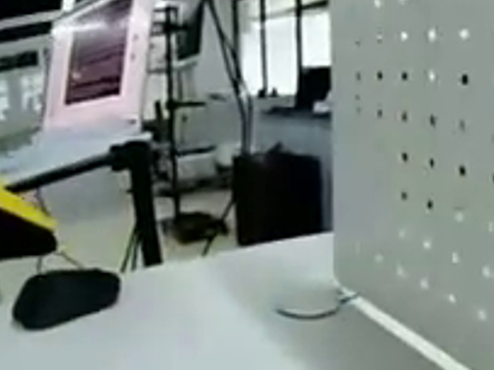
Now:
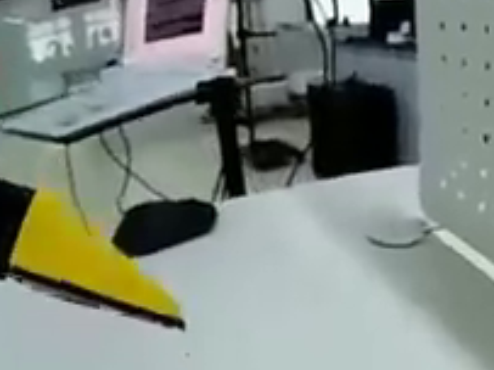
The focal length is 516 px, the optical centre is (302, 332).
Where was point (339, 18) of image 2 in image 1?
[268, 89]
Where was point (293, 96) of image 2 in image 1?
[219, 167]
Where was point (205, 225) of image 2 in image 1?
[109, 296]
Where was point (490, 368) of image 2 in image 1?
out of view
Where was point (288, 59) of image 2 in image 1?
[215, 130]
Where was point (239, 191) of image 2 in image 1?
[154, 261]
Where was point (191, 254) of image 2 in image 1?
[91, 327]
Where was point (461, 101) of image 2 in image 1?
[377, 156]
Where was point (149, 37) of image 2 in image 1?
[69, 99]
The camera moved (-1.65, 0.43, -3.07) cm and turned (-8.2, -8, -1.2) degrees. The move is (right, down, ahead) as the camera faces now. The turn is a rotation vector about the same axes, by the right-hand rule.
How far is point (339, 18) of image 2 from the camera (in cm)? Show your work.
Same point in image 1: (268, 89)
Lens distortion: too large to triangulate
Depth by eye ≈ 445.4 cm
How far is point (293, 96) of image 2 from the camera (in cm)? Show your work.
Same point in image 1: (219, 167)
Lens distortion: too large to triangulate
Depth by eye ≈ 404.5 cm
